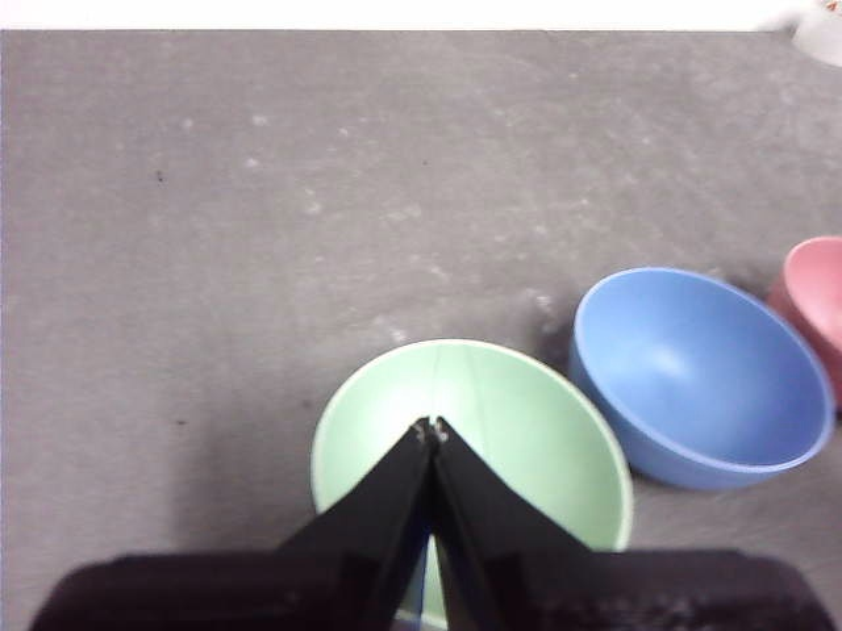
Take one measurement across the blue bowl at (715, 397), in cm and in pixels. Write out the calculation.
True size ≈ 14.7 cm
Edges: (625, 271), (770, 477)
Size in pixels = √((770 − 625)² + (477 − 271)²) = 252 px
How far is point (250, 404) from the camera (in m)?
0.371
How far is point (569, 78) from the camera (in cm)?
72.8
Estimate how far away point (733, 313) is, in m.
0.394
